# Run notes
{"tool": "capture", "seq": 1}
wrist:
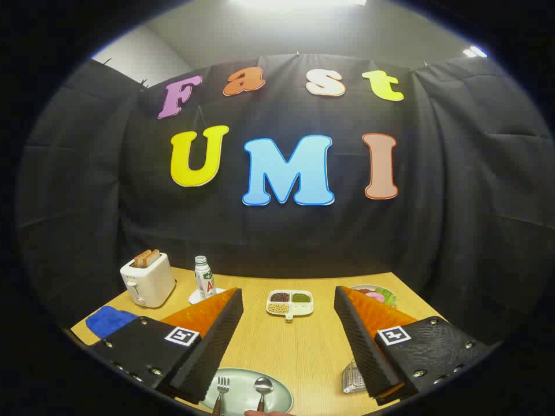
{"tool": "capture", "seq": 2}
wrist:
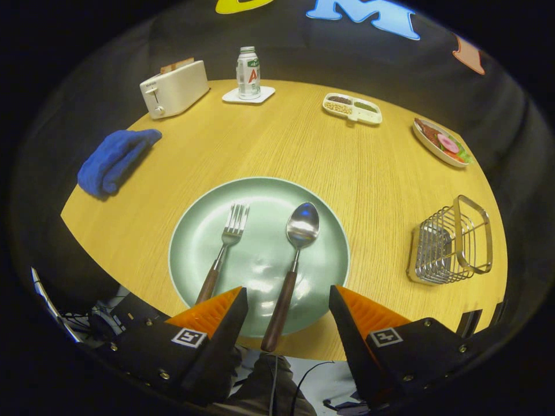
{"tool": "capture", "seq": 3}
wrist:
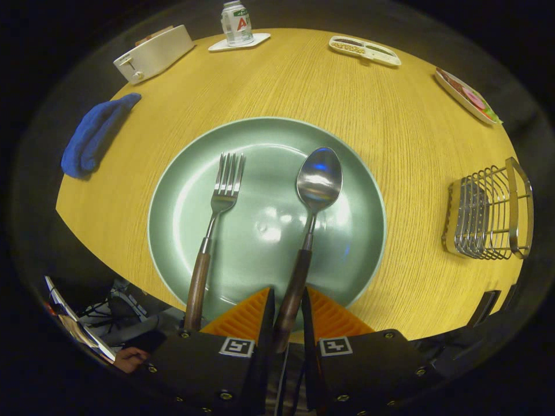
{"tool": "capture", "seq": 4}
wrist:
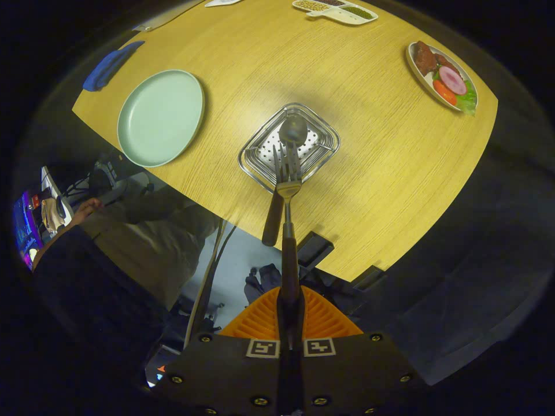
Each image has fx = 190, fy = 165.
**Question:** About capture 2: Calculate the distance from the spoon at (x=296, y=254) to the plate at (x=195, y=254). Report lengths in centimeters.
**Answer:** 12.2cm

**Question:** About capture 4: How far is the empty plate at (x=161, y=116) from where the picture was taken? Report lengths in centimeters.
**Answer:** 26.0cm

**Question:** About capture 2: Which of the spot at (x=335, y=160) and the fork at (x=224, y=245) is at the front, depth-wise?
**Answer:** the fork at (x=224, y=245)

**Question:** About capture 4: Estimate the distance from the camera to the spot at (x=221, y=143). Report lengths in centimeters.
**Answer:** 28.6cm

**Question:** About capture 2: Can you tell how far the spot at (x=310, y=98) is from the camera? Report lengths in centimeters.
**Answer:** 46.8cm

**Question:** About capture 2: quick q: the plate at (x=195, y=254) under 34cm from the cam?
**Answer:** yep

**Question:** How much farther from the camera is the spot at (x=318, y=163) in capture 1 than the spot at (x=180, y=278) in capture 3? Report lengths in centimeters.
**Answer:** 58.8cm

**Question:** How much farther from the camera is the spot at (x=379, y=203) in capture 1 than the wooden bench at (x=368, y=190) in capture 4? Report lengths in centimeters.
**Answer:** 41.6cm

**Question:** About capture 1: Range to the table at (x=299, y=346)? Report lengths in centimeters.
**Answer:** 36.1cm

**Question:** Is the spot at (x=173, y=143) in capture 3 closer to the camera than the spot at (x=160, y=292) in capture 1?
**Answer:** yep

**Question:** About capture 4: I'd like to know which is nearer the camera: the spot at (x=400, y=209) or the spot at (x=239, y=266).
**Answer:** the spot at (x=400, y=209)

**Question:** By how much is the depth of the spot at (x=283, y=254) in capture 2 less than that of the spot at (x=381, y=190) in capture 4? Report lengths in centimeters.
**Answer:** 8.0cm

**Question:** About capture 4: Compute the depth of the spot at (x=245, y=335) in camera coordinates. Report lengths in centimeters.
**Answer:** 7.3cm

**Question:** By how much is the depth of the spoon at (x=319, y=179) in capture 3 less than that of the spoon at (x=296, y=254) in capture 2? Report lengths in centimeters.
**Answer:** 4.6cm

